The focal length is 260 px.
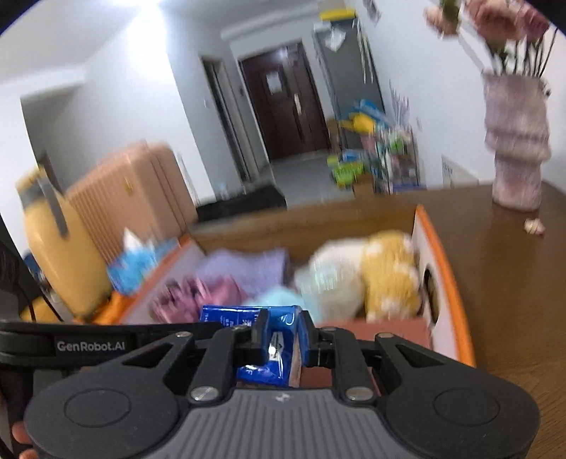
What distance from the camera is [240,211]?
118.2 cm

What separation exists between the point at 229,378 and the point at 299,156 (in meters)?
4.79

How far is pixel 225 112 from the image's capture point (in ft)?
10.81

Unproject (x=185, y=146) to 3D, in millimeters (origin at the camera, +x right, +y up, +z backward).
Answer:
(-1045, 1155, -2492)

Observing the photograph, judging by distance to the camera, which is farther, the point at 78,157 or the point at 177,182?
the point at 78,157

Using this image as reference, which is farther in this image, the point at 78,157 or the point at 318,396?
the point at 78,157

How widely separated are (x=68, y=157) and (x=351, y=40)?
13.128 feet

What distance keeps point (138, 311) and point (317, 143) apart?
4.58 m

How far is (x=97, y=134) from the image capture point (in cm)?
247.6

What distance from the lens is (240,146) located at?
3638mm

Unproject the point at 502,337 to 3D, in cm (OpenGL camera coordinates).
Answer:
(20.7, -7.8, -17.5)

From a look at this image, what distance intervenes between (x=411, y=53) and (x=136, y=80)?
2.70 m

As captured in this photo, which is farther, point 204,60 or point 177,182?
point 204,60

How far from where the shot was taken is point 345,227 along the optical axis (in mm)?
311

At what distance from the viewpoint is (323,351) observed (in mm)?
92

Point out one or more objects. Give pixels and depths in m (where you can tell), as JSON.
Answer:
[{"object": "orange-edged cardboard box", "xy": [449, 275], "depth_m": 0.177}, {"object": "brown table", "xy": [513, 282]}, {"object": "pink suitcase", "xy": [134, 190], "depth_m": 0.443}, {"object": "yellow jug", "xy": [53, 247]}]

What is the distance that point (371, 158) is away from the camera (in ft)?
7.51

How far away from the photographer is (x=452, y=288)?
0.542ft
